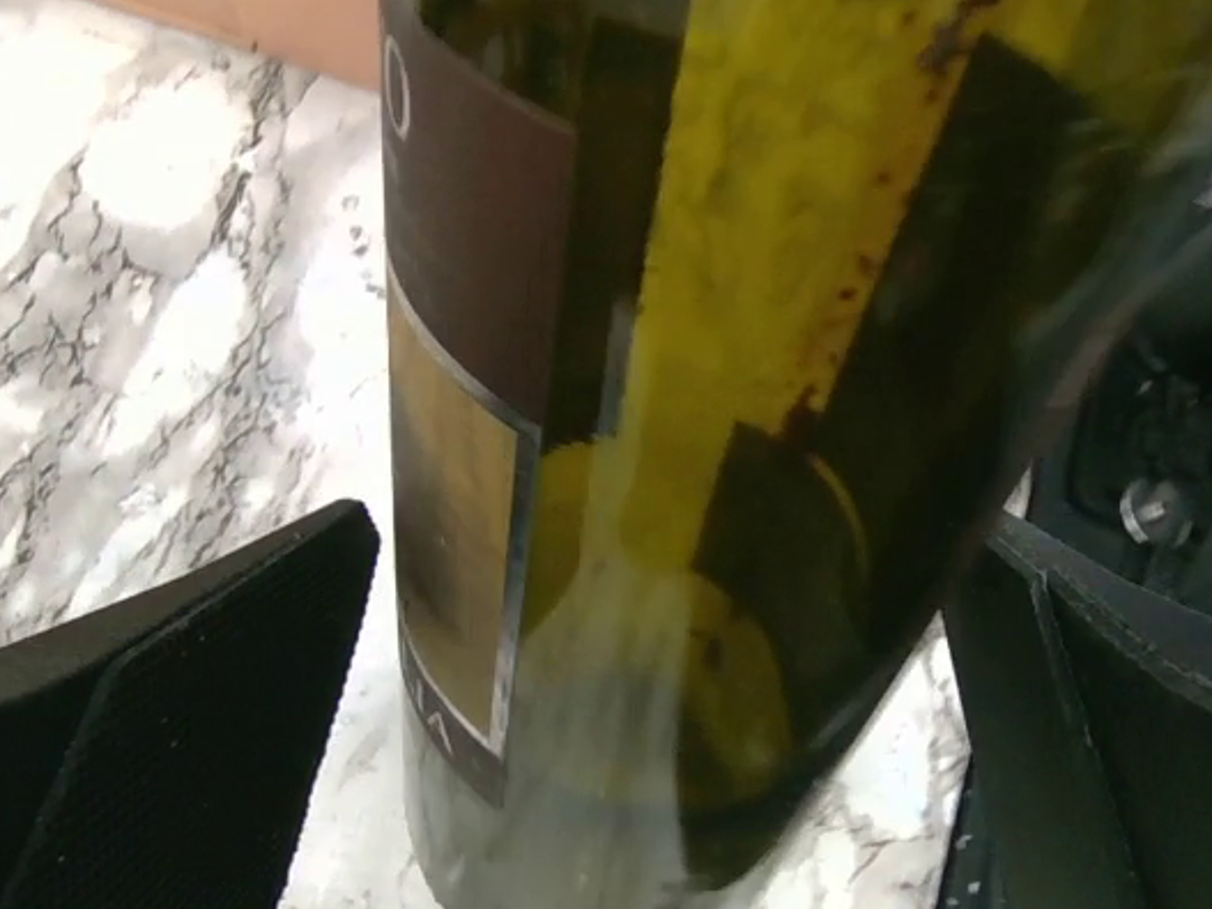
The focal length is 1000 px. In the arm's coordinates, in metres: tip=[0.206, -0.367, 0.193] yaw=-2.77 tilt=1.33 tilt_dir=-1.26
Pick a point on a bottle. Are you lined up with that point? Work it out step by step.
Bottle: pixel (822, 83)
Where the gripper would land if lowered vertically: (650, 522)
Offset right in the image ≈ -0.011 m (measured in the arm's xy plane; from this camera angle, the point appears right of the landing spot)
Offset up in the image ≈ -0.002 m
Image right, in the arm's axes = (cos(yaw), sin(yaw)) = (cos(-2.77), sin(-2.77)) = (-0.932, -0.363)
Image up, in the arm's axes = (-sin(yaw), cos(yaw)) = (0.363, -0.932)
Move = offset right × image right + offset up × image up = -0.011 × (-0.932, -0.363) + (-0.002) × (0.363, -0.932) = (0.010, 0.006) m
Target = tip + move = (0.206, -0.367) + (0.010, 0.006) = (0.216, -0.361) m
Length of the move = √(0.010² + 0.006²) = 0.012 m
Lined up (within 0.02 m)? 0.012 < 0.02, so yes
